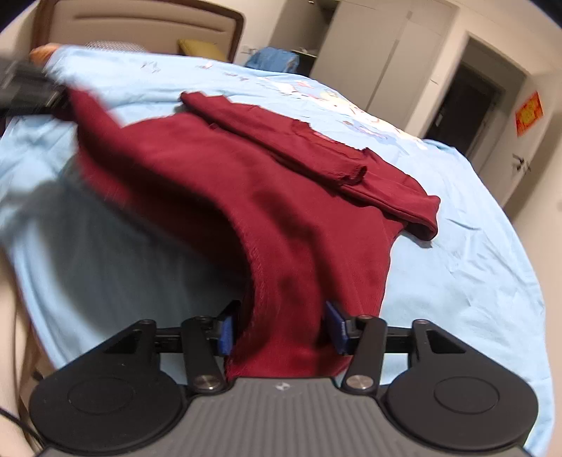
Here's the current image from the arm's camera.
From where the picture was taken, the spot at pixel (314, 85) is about 157 cm away.
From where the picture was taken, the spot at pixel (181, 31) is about 142 cm away.
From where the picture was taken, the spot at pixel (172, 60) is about 85 cm away.
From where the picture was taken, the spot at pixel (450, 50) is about 182 cm away.
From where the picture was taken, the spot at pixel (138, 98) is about 39 cm away.
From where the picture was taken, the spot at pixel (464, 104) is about 299 cm away.
